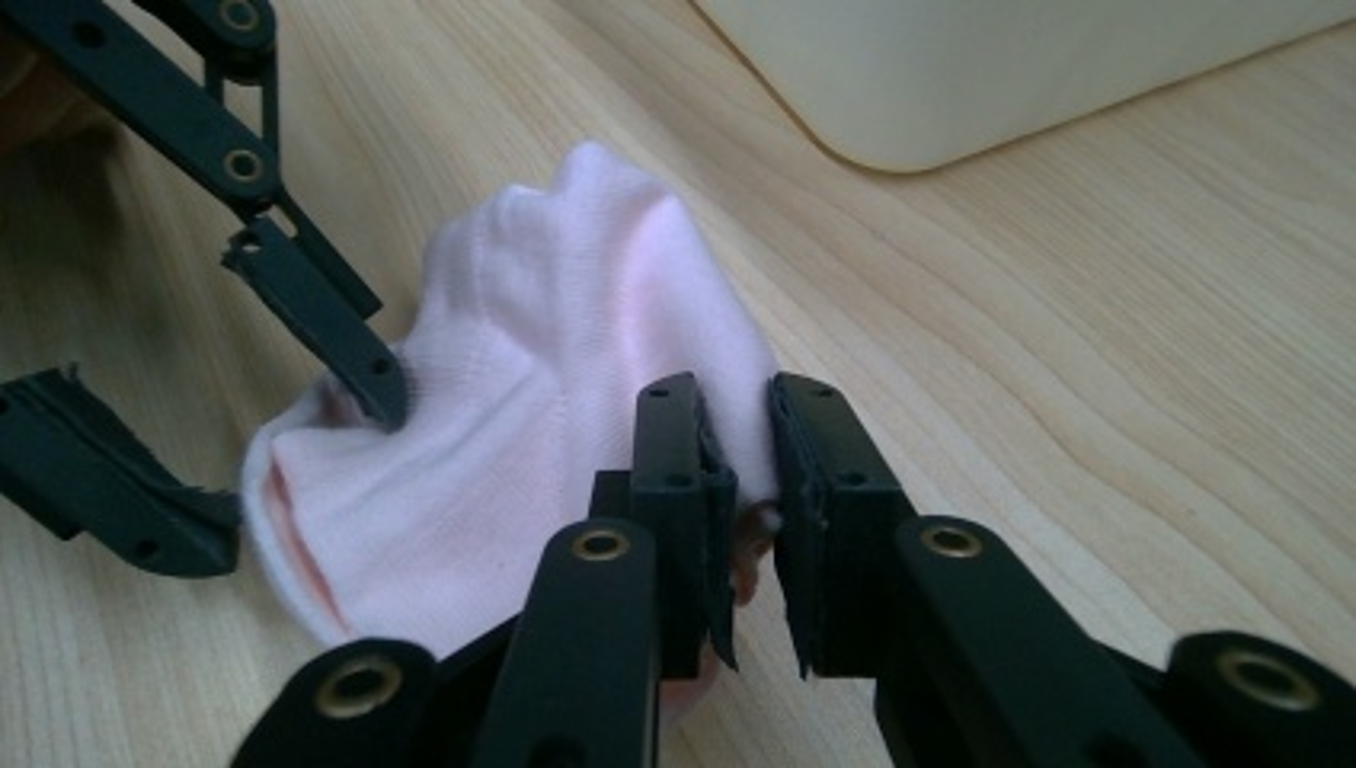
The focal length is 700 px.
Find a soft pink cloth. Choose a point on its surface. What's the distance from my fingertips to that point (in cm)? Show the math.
Where the fingertips would meet: at (731, 424), depth ≈ 11.2 cm
Soft pink cloth: at (580, 302), depth ≈ 9.9 cm
Forward = object depth - fingertip depth = 9.9 - 11.2 = -1.3 cm
Right of the fingertips ≈ -2.3 cm
Down from the fingertips ≈ -1.8 cm
Straight-line distance = sqrt(forward^2 + right^2 + down^2) = sqrt((-1.3)^2 + (-2.3)^2 + (-1.8)^2) = 3.2 cm
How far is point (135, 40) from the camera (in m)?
0.099
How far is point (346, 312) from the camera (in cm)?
11.7
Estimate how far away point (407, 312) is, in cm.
15.5
